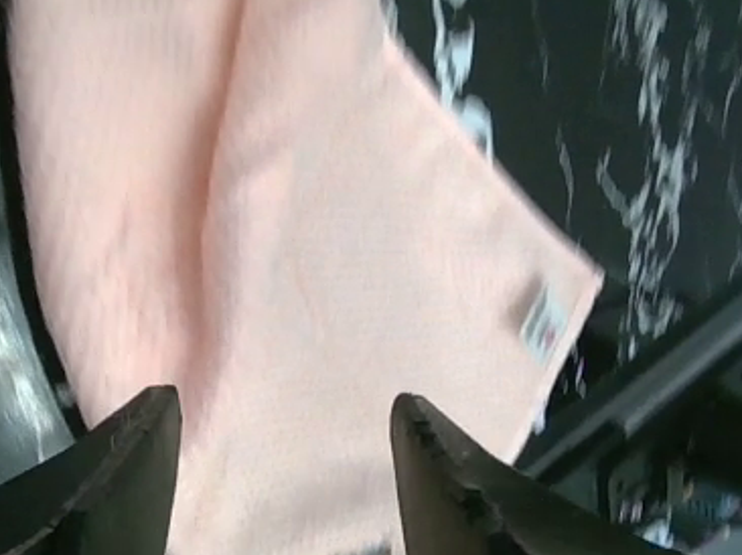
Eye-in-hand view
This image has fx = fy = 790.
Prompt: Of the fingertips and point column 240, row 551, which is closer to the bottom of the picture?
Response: Point column 240, row 551.

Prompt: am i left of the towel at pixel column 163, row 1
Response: No.

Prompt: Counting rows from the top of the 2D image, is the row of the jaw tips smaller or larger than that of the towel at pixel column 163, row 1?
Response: Larger.

